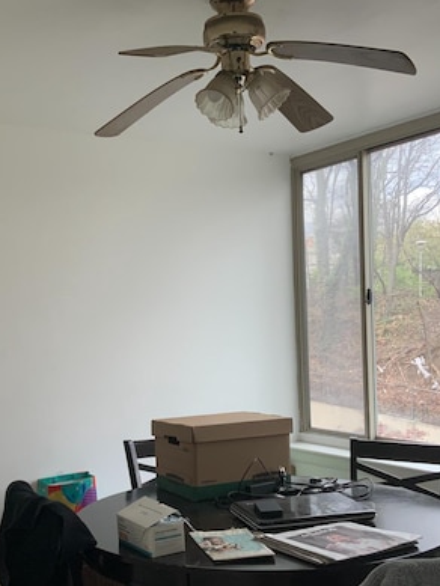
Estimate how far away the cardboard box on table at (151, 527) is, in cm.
194.4
